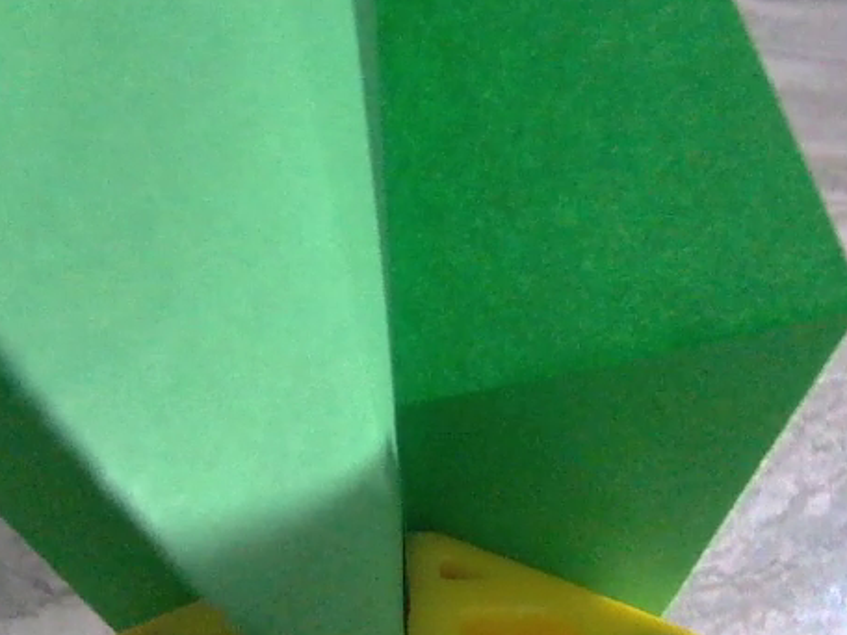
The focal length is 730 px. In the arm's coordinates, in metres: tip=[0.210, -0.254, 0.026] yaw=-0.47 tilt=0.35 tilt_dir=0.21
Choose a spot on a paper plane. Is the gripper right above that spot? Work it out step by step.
Paper plane: at (567, 227)
Going straight down, the gripper lands at: (374, 521)
Gap right in the image ≈ 0.005 m
Gap up in the image ≈ 0.047 m
Image right, in the arm's axes = (cos(yaw), sin(yaw)) = (cos(-0.47), sin(-0.47)) = (0.892, -0.453)
Image up, in the arm's axes = (-sin(yaw), cos(yaw)) = (0.453, 0.892)
Move = gap right × image right + gap up × image up = 0.005 × (0.892, -0.453) + 0.047 × (0.453, 0.892) = (0.026, 0.040) m
Goal = tip + move = (0.210, -0.254) + (0.026, 0.040) = (0.236, -0.214) m
Length of the move = √(0.026² + 0.040²) = 0.048 m
Lined up (within 0.02 m)? 0.048 ≥ 0.02, so no
